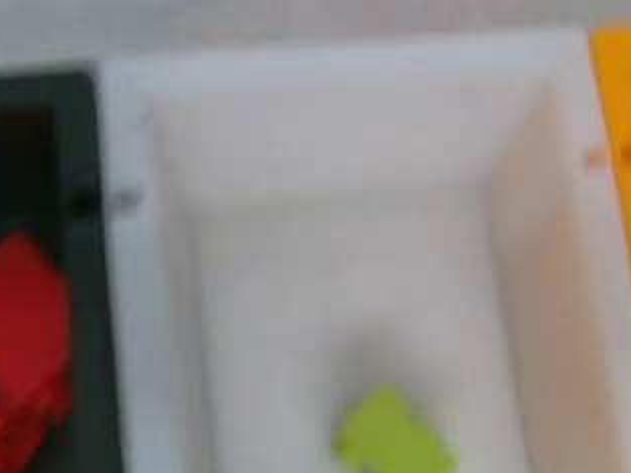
Q: Would the spot at pixel (486, 242) be farther from the viewpoint than the spot at pixel (361, 433)?
A: yep
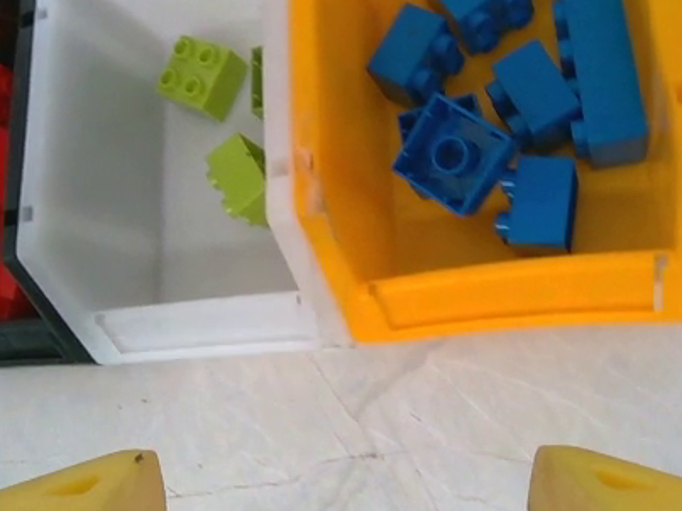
Q: Would the spot at pixel (275, 180) be farther from the viewpoint than the spot at pixel (225, 19)?
A: nope
